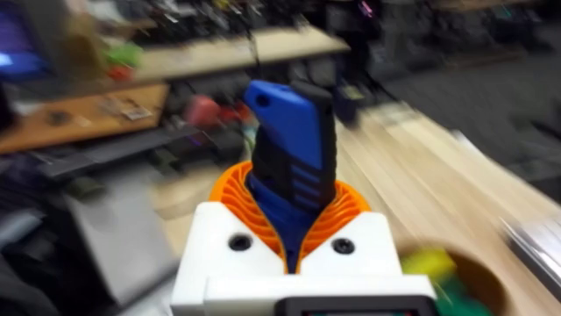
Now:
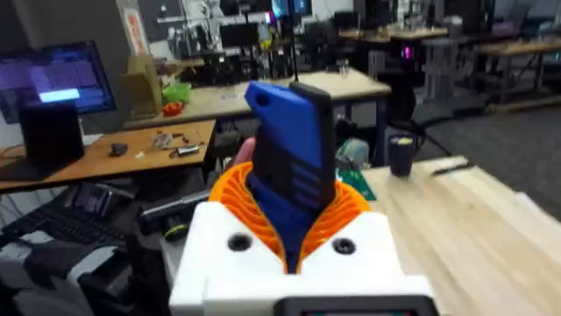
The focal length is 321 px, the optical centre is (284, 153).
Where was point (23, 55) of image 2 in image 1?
out of view
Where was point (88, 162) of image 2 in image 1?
[27, 134]
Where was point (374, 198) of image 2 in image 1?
hidden
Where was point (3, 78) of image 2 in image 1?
out of view
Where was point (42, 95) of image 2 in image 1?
out of view
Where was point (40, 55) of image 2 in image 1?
out of view
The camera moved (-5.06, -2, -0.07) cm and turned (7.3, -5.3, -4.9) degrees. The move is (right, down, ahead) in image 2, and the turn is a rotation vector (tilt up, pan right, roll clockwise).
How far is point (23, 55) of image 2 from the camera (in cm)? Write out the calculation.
Match in image 1: out of view, so can't triangulate
Depth by eye ≈ 130.6 cm
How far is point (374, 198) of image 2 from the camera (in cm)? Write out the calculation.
Match in image 1: hidden, so can't triangulate
Depth by eye ≈ 77.8 cm
